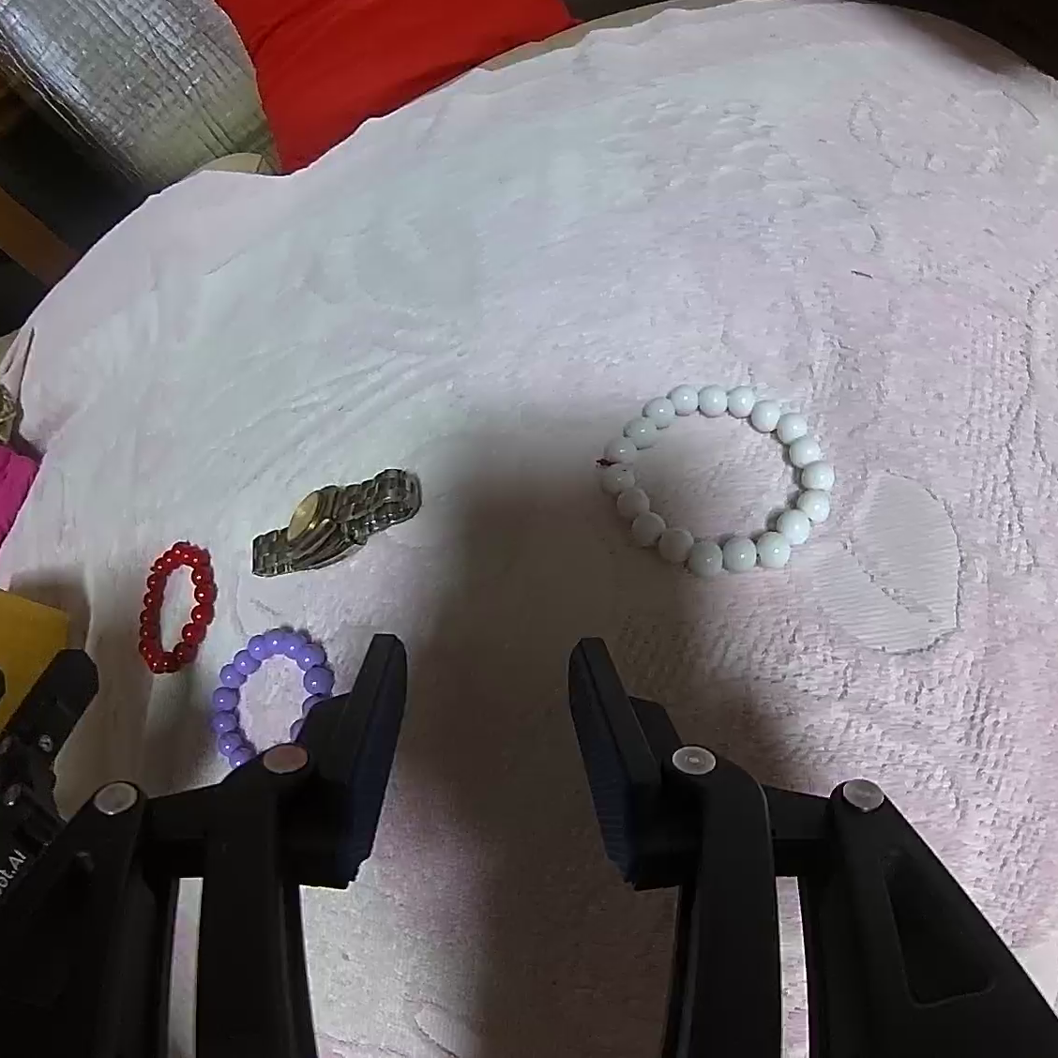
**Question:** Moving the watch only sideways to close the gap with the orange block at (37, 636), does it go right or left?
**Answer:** Left.

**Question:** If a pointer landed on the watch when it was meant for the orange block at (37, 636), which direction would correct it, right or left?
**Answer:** Left.

